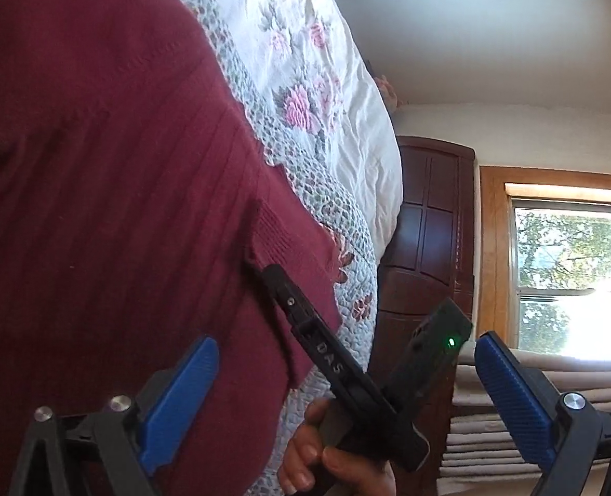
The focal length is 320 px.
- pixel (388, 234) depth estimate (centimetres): 126.3
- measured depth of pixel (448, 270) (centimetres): 127.3
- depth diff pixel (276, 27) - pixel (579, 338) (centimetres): -33.3
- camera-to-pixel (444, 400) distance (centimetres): 100.9
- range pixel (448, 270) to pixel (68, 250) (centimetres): 134.6
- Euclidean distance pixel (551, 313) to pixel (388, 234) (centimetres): 89.1
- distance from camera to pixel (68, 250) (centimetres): 16.8
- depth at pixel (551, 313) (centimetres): 116.0
